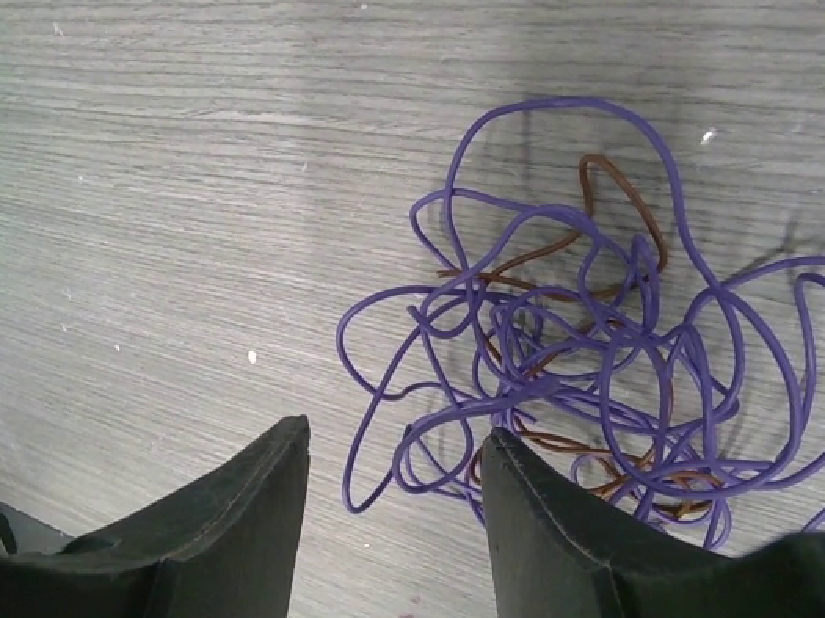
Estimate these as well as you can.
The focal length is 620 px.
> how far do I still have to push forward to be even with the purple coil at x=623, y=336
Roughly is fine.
3cm
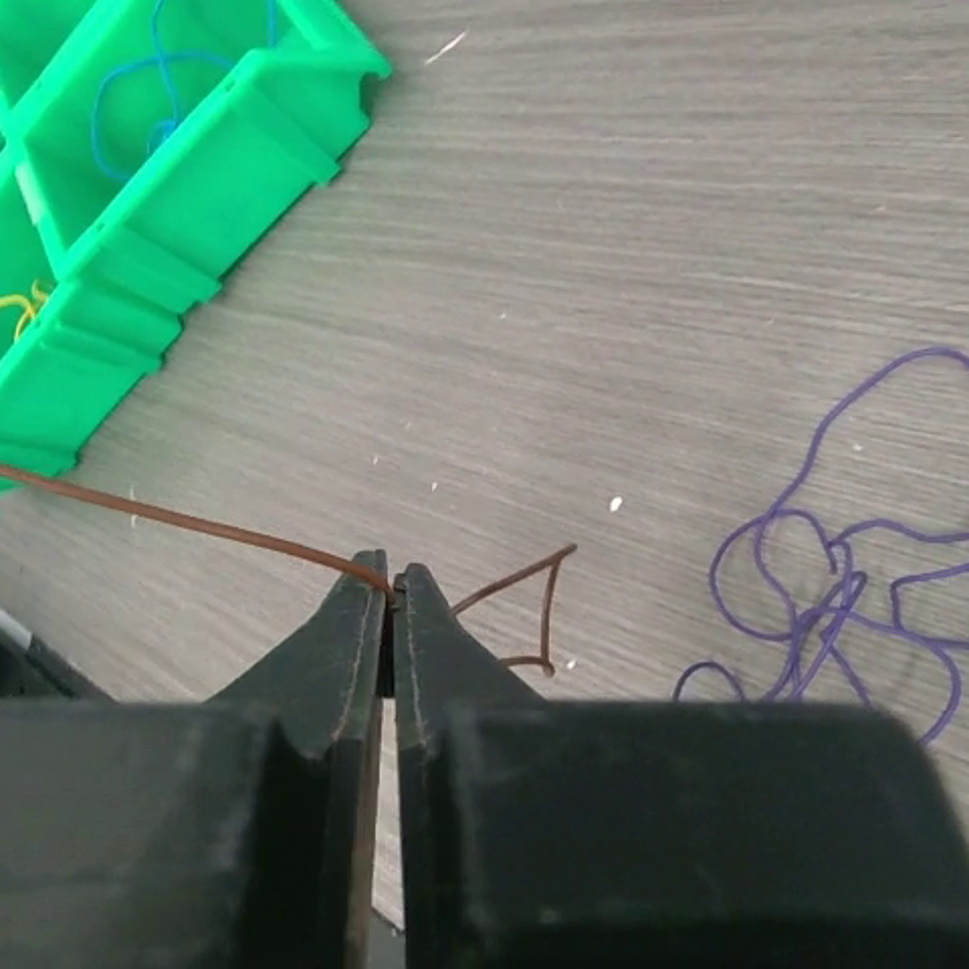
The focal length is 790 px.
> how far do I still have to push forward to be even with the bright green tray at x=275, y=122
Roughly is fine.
27cm
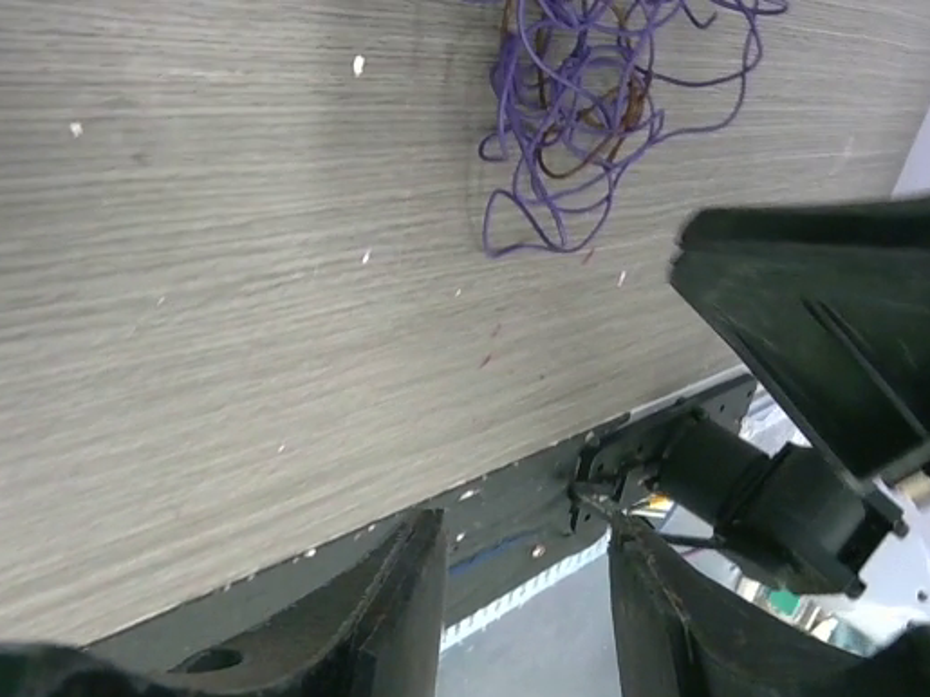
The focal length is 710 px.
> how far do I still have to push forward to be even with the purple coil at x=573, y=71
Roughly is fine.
20cm
